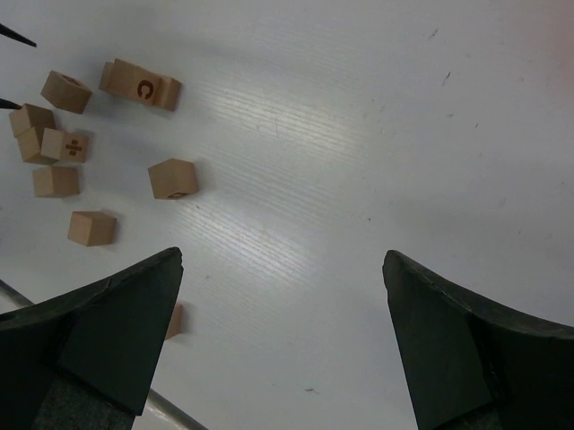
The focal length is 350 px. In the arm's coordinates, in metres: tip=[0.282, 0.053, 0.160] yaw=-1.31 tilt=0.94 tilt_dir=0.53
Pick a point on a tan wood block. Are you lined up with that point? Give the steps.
Tan wood block: at (29, 116)
Going straight down, the gripper lands at: (351, 238)
Error right in the picture ≈ -0.344 m
Error up in the picture ≈ 0.125 m
Picture right, in the arm's axes = (cos(yaw), sin(yaw)) = (cos(-1.31), sin(-1.31)) = (0.258, -0.966)
Picture up, in the arm's axes = (-sin(yaw), cos(yaw)) = (0.966, 0.258)
Move = error right × picture right + error up × picture up = -0.344 × (0.258, -0.966) + 0.125 × (0.966, 0.258) = (0.032, 0.365) m
New position = tip + move = (0.282, 0.053) + (0.032, 0.365) = (0.314, 0.418) m
Distance to move = √(0.032² + 0.365²) = 0.366 m
Lined up (within 0.02 m)? 0.366 ≥ 0.02, so no
